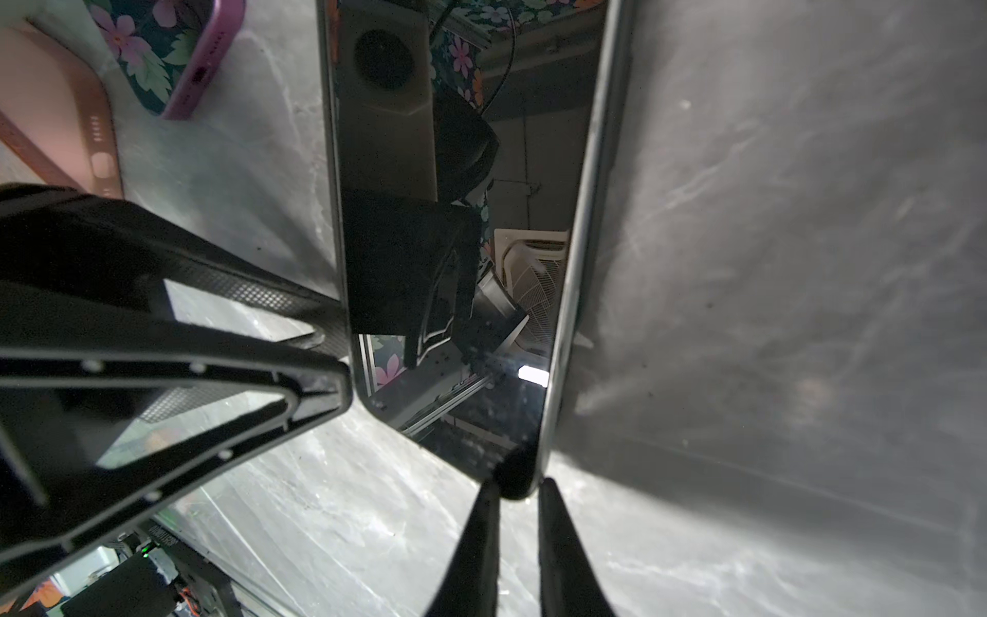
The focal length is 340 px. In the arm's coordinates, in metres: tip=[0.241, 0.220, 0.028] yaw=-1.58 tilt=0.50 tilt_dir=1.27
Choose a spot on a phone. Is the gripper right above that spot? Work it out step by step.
Phone: pixel (169, 39)
Going straight down, the gripper lands at: (523, 473)
Gap right in the image ≈ -0.125 m
Gap up in the image ≈ 0.116 m
Image right, in the arm's axes = (cos(yaw), sin(yaw)) = (cos(-1.58), sin(-1.58)) = (-0.009, -1.000)
Image up, in the arm's axes = (-sin(yaw), cos(yaw)) = (1.000, -0.009)
Move = gap right * image right + gap up * image up = -0.125 * (-0.009, -1.000) + 0.116 * (1.000, -0.009) = (0.117, 0.124) m
New position = tip + move = (0.241, 0.220) + (0.117, 0.124) = (0.358, 0.344) m
Length of the move = sqrt(0.117^2 + 0.124^2) = 0.170 m
Lined up (within 0.02 m)? 0.170 >= 0.02, so no
